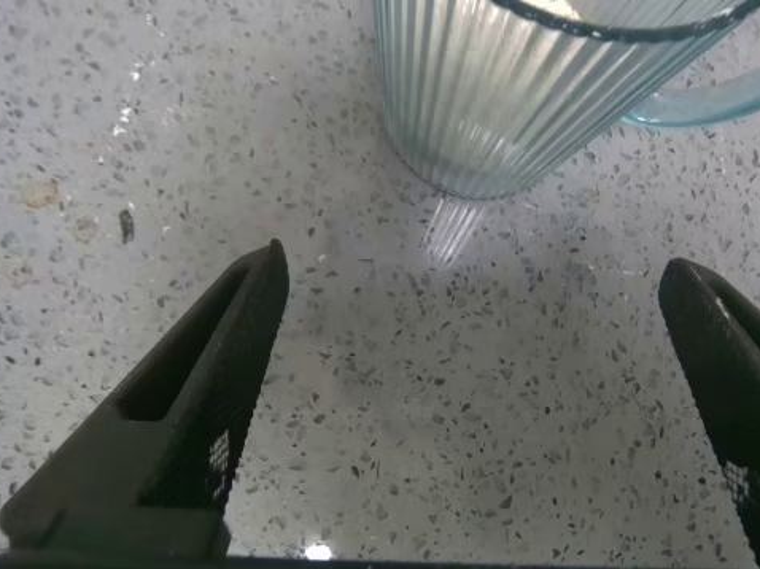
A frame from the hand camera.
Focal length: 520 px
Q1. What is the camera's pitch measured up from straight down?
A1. 9 deg

